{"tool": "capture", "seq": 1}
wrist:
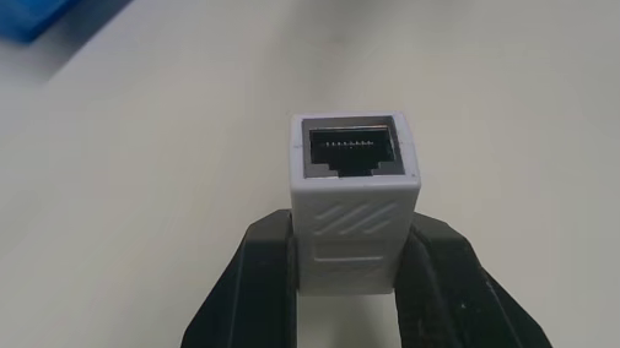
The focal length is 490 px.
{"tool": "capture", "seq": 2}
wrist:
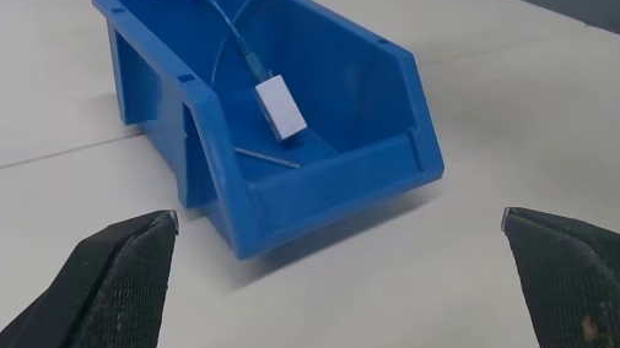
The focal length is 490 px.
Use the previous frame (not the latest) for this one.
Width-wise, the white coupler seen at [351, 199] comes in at 0.8 inches.
